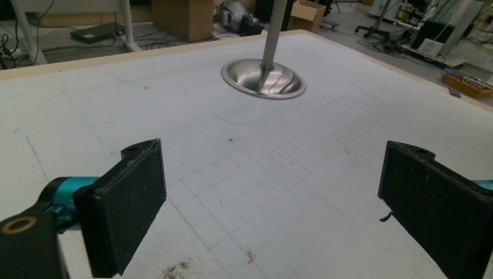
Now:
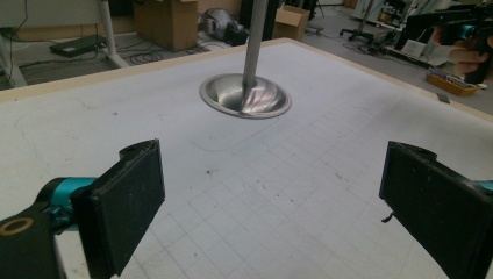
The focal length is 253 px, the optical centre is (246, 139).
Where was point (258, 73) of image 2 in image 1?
[275, 60]
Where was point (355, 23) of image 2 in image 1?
[371, 20]
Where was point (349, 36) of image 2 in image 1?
[364, 33]
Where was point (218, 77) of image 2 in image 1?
[237, 61]
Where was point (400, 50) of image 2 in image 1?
[416, 49]
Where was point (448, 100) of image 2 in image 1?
[459, 95]
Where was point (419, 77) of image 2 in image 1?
[434, 77]
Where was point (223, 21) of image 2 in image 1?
[239, 13]
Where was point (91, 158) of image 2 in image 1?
[128, 122]
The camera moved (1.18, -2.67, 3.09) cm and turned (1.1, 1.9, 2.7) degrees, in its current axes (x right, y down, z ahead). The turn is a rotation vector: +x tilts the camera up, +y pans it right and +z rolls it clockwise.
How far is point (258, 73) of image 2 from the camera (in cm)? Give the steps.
In image 1: (275, 60)
Lens distortion: small
With the camera's turn undone = (275, 60) rotated by (-1.1, -1.9, -2.7) degrees = (263, 64)
Shift in y = 64 - 73 = -9 px, too small to triangulate
Estimated depth ≈ 49.2 cm
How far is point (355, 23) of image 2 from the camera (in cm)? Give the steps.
In image 1: (371, 20)
Lens distortion: small
With the camera's turn undone = (371, 20) rotated by (-1.1, -1.9, -2.7) degrees = (354, 22)
Shift in x = 354 - 355 = -1 px, too small to triangulate
Estimated depth ≈ 418.2 cm
